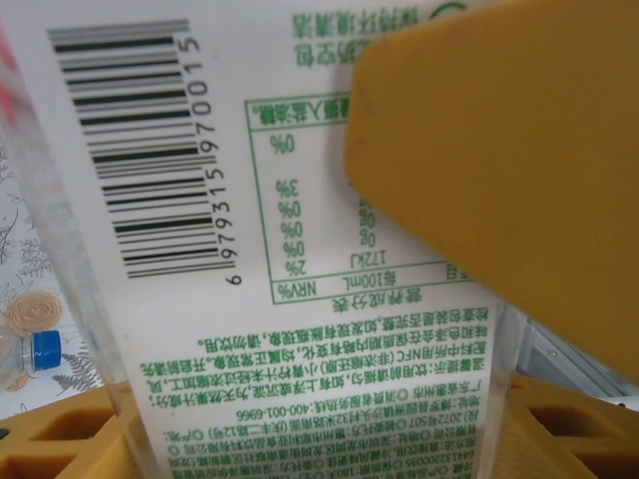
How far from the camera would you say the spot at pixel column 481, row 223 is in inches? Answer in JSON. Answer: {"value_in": 1.4}
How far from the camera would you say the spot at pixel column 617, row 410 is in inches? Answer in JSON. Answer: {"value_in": 2.7}
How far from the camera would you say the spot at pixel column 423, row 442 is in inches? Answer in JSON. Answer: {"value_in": 2.5}
